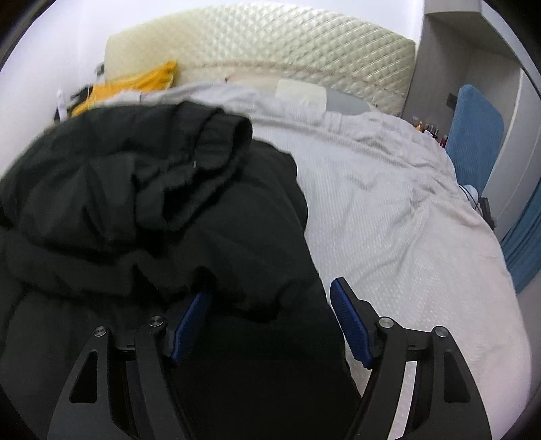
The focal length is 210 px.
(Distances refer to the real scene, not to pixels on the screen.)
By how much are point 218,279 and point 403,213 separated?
283mm

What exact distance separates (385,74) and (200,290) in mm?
1143

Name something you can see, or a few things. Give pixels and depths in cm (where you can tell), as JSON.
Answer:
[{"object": "blue panel", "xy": [477, 142]}, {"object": "quilted cream headboard", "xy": [271, 51], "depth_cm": 71.7}, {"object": "jacket", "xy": [152, 203], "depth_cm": 10.4}]

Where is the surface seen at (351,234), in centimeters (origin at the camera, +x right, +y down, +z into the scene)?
(9.9, 1.1, 23.3)

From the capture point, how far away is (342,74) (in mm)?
744

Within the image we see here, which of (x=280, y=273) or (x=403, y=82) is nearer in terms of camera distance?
(x=280, y=273)

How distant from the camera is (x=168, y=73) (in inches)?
28.47

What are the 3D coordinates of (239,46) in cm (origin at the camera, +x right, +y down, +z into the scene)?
(-13.2, -84.3, 70.8)

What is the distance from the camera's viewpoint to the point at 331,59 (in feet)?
2.31

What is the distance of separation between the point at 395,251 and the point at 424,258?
4.7 cm

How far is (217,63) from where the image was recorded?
765 mm

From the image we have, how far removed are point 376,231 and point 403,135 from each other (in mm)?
459

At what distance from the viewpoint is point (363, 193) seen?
288 millimetres

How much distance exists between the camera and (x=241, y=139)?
0.484ft

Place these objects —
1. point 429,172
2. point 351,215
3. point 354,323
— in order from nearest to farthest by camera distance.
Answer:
point 354,323
point 351,215
point 429,172

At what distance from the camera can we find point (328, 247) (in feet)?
0.72

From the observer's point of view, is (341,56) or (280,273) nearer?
(280,273)

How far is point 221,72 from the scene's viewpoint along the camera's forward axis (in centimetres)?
79.7
